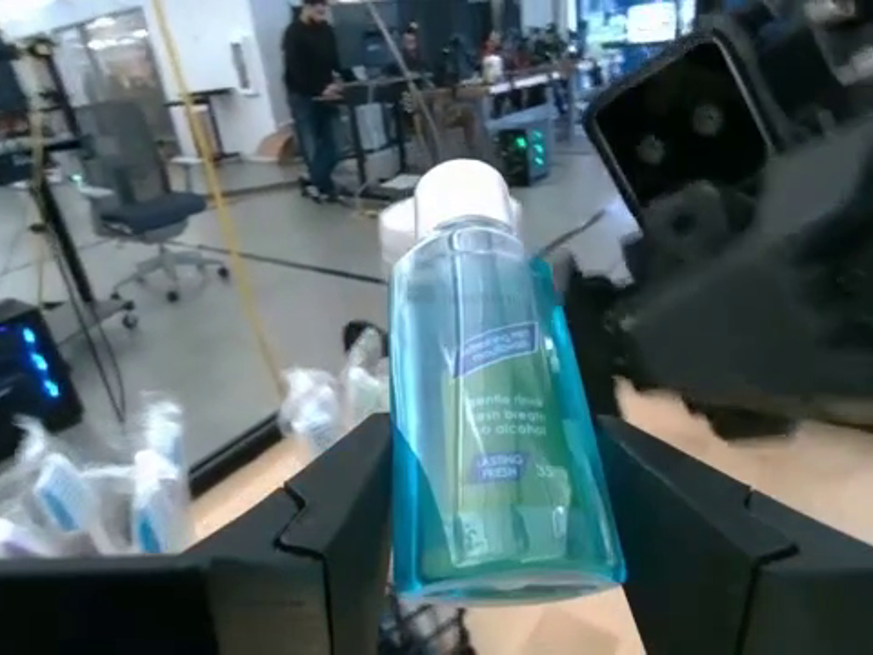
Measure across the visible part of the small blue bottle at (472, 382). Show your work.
Real span ≈ 3.3 cm
Opposite edges: (392, 384), (579, 380)
Span in pixels = √((579 - 392)² + (384 - 380)²) = 187 px
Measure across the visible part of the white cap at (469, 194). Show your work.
Real span ≈ 2.1 cm
Opposite edges: (415, 201), (507, 190)
Span in pixels = √((507 - 415)² + (201 - 190)²) = 93 px
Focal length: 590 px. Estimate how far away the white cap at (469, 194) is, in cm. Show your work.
Distance = focal length × real span / span in pixels = 590 × 2.1 / 93 = 13.3 cm
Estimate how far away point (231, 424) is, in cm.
215.4
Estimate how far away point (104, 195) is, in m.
3.23
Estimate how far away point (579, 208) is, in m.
4.08
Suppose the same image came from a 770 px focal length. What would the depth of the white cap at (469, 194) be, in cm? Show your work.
Distance = focal length × real span / span in pixels = 770 × 2.1 / 93 = 17.4 cm
